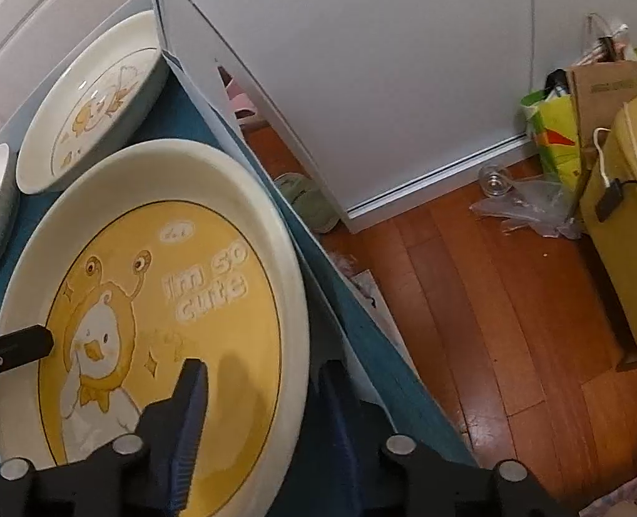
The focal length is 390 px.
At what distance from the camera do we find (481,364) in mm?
737

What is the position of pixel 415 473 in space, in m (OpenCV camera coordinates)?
(0.021, 0.043, 0.068)

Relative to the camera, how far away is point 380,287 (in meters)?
0.868

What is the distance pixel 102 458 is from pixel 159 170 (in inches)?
4.82

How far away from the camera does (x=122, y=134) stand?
0.700 feet

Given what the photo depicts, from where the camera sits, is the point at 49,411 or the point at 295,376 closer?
the point at 295,376

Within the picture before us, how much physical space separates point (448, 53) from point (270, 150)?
0.676m

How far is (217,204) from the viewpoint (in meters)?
0.144

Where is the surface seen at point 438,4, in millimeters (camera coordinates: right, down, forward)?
(186, -360, 448)

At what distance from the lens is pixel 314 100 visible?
556 millimetres

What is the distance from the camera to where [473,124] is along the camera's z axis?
736 mm

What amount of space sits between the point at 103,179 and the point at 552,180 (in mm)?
867

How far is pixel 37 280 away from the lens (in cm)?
17.1

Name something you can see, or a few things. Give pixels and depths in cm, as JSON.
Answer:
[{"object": "wooden floor", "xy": [479, 299], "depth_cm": 79.2}, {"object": "cream duck plate", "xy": [97, 99], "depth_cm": 24.5}, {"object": "yellow duck plate", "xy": [159, 324], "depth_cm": 14.7}]

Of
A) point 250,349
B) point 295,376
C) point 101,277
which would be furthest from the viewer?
point 101,277

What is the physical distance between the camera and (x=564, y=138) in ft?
2.106

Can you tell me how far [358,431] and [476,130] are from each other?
2.675ft

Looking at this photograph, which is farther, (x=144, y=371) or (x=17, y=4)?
(x=17, y=4)
